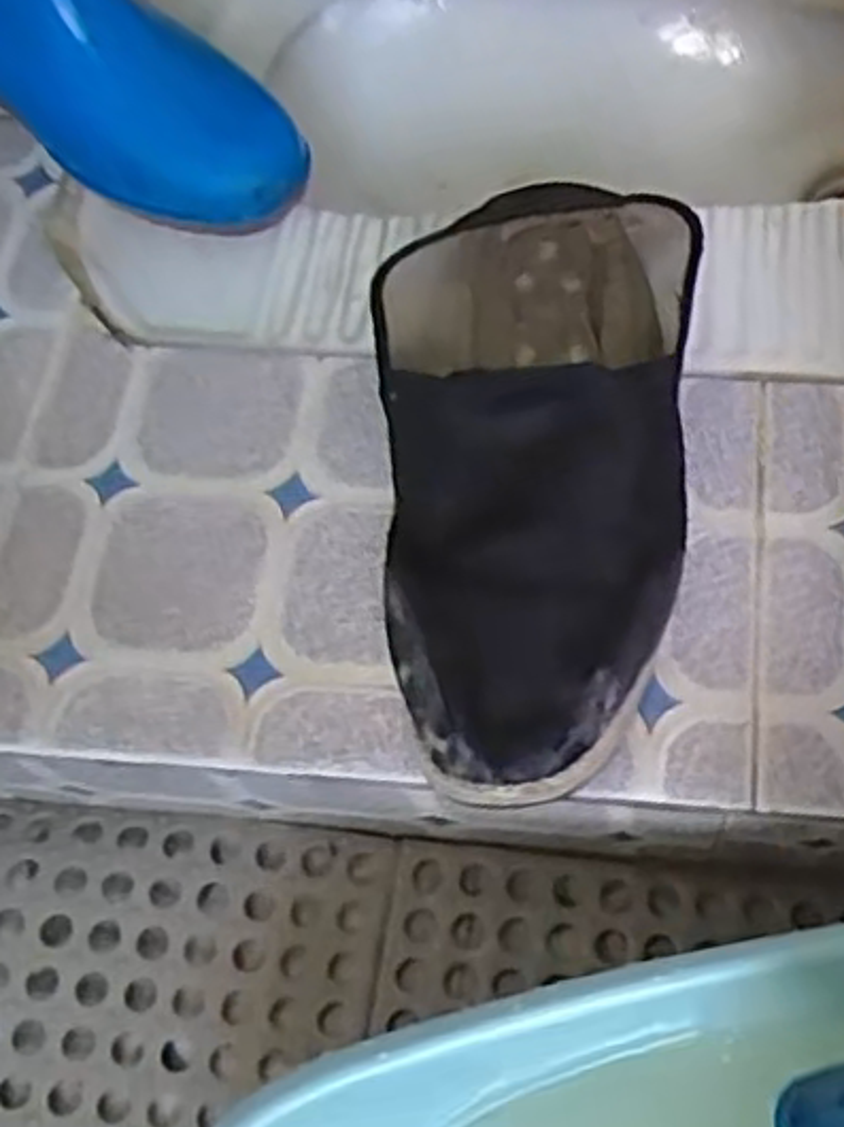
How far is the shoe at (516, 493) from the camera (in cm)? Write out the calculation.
Edges: (535, 186), (535, 801)
Actual size across the view ≈ 23.6 cm
Apparent size = 801 - 186 = 615 px
Focal length ≈ 1240 px
Depth = focal length × actual size / apparent size = 1240 × 23.6 / 615 = 47.6 cm
